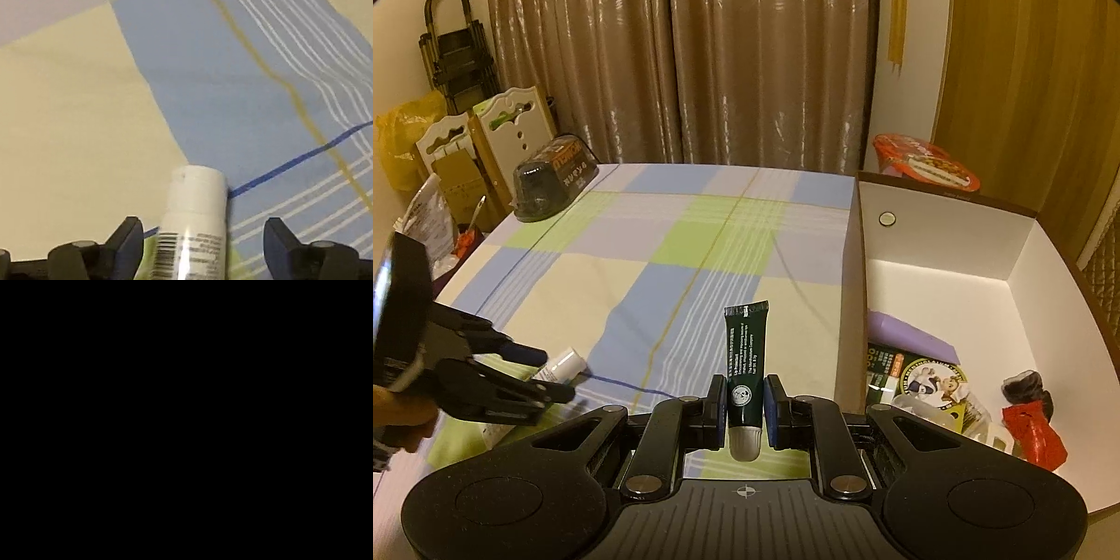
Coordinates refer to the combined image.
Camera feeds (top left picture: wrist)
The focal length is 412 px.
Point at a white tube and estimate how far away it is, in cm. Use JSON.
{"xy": [189, 243], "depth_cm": 15.0}
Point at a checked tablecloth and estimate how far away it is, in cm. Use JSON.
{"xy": [49, 117], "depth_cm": 23.1}
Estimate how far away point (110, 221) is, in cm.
19.5
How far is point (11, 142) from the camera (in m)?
0.22
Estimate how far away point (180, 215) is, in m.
0.16
